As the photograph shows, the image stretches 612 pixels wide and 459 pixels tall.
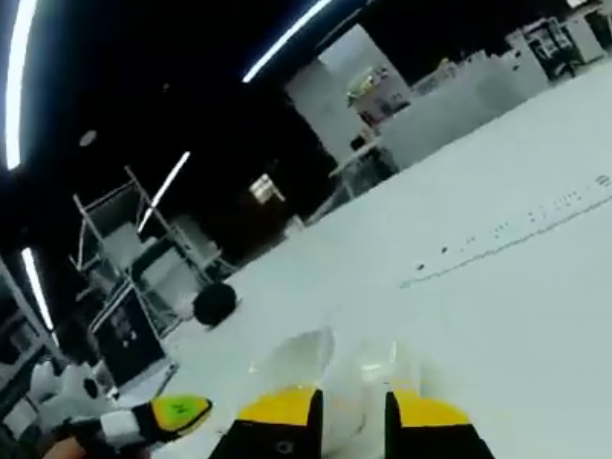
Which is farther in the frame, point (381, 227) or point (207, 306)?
point (207, 306)

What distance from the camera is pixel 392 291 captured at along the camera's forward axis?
37.0 centimetres

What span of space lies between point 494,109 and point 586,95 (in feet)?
1.167

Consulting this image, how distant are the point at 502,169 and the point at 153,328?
0.843 m

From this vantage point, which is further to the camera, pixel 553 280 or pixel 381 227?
pixel 381 227

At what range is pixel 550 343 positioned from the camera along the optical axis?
153 mm

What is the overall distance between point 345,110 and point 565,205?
17.778ft

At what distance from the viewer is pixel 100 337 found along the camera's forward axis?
840 millimetres

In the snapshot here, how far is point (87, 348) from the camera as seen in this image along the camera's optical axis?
4756 millimetres

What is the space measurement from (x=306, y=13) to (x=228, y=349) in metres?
3.785

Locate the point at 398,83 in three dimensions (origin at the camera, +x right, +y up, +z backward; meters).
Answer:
(1.076, 1.796, -3.530)

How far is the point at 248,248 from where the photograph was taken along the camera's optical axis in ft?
18.929

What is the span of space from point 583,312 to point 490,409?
9.0 centimetres

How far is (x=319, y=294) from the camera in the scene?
0.531 meters

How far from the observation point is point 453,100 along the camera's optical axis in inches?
32.70

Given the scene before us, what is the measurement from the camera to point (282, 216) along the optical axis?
18.980ft

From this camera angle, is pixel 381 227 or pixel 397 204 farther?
pixel 397 204

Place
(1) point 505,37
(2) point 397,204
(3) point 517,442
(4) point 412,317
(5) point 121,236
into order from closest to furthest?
1. (3) point 517,442
2. (4) point 412,317
3. (2) point 397,204
4. (5) point 121,236
5. (1) point 505,37

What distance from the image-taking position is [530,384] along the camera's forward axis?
0.142 metres

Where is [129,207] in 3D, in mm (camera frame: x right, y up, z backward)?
(-1737, 223, -2816)

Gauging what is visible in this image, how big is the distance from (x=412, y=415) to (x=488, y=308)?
189 mm

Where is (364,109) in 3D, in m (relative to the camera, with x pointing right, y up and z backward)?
(0.703, 1.509, -3.794)

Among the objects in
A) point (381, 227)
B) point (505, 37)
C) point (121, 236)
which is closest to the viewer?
point (381, 227)
